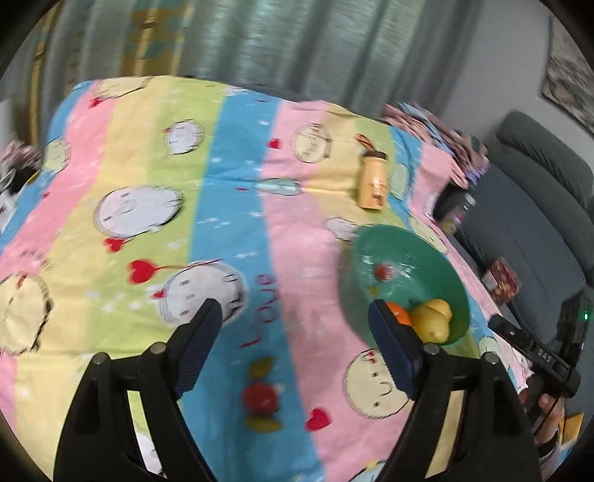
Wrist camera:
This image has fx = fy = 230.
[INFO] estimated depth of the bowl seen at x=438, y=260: 0.329 m
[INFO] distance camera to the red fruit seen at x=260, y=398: 0.167 m
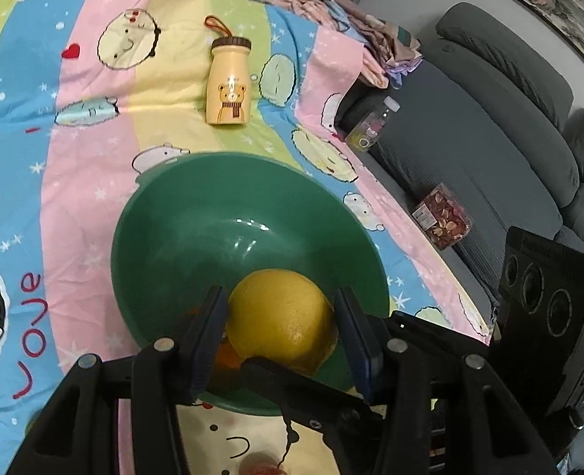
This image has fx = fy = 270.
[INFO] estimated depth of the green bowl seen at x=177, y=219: 0.215 m
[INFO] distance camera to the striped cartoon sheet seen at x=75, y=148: 0.230 m
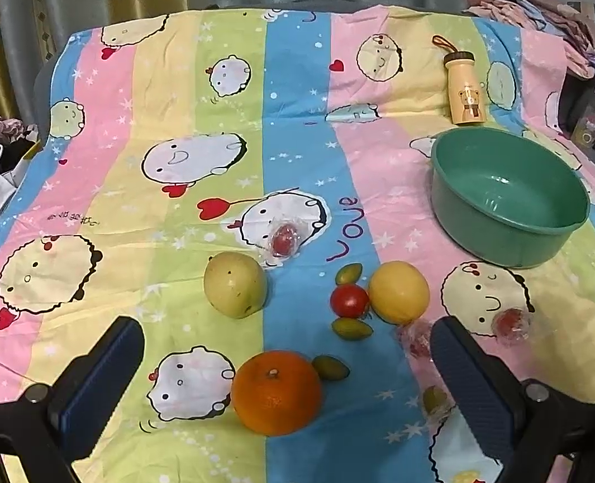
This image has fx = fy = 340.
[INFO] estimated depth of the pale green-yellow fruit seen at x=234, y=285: 0.279 m
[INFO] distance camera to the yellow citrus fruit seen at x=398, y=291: 0.273 m
